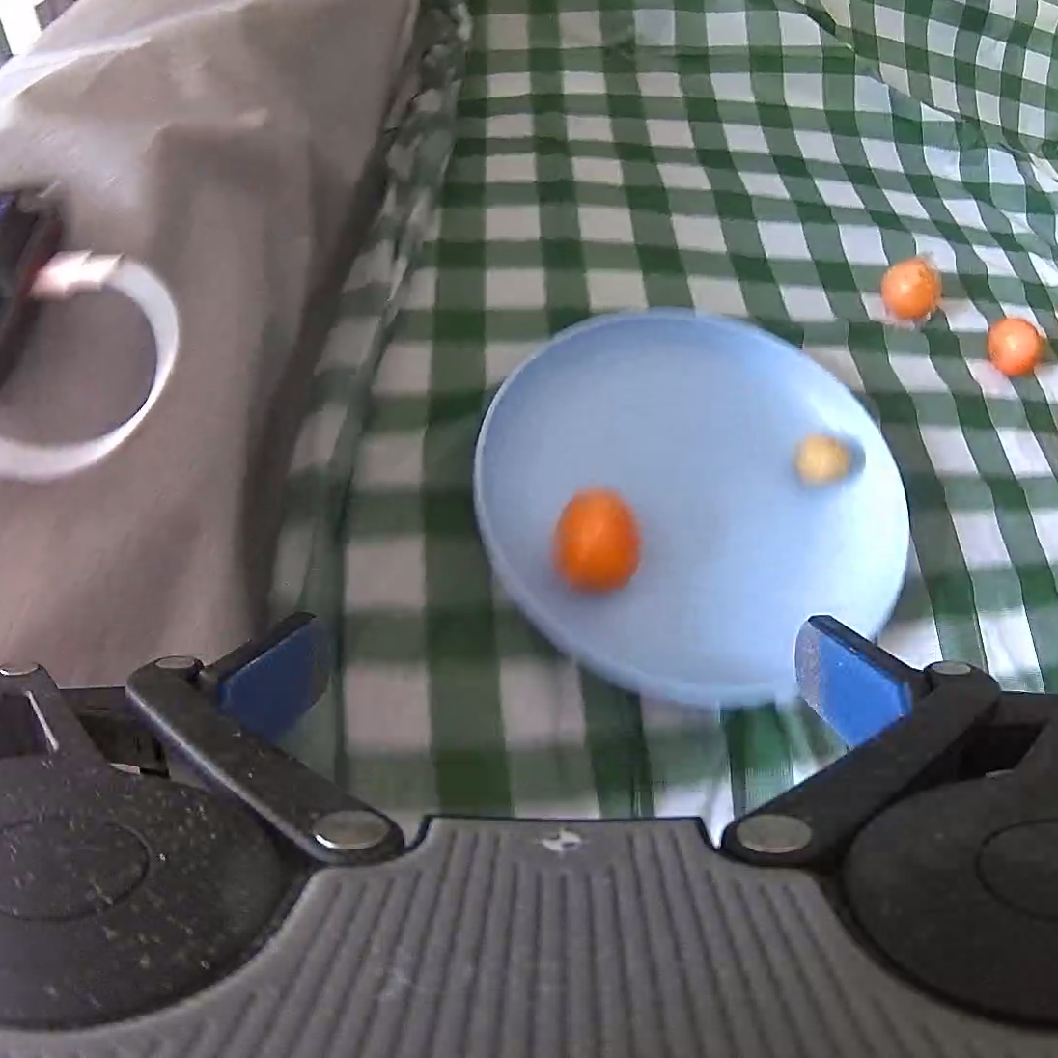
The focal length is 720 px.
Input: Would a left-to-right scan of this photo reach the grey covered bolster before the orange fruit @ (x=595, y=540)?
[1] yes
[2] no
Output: [1]
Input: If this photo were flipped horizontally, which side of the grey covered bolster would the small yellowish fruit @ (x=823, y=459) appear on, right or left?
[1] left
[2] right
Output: [1]
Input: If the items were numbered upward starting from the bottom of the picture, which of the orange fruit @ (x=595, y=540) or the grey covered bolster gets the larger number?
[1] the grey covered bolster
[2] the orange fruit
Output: [1]
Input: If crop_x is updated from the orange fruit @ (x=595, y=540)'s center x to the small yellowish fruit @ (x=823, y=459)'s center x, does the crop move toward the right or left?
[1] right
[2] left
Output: [1]
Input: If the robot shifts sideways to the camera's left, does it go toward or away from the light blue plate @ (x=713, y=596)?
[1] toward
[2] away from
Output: [2]
